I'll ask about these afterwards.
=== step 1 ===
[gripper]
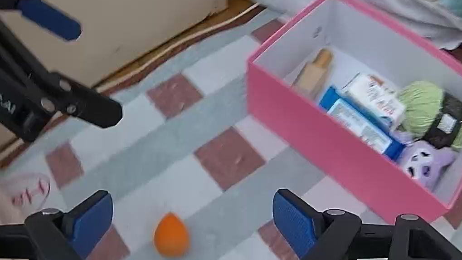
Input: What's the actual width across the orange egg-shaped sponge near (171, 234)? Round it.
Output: Around 4 cm
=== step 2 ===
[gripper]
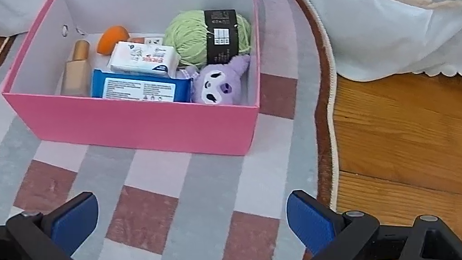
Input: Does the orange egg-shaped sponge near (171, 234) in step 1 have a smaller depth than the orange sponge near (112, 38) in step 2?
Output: Yes
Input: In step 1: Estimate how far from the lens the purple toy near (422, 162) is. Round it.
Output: Around 35 cm
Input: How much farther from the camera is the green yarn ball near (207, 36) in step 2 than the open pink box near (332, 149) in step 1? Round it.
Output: 6 cm
